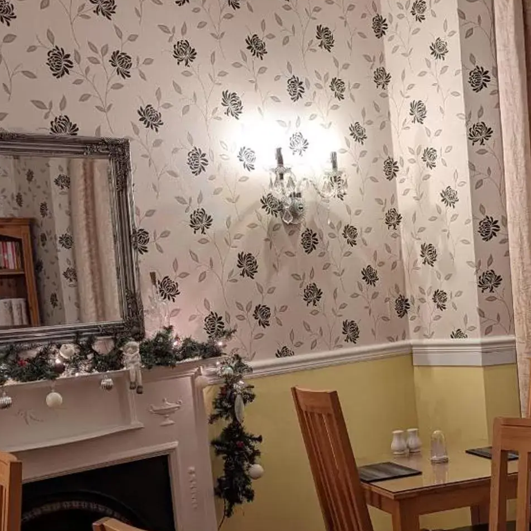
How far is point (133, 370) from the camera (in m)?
3.54
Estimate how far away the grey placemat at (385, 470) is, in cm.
364.1
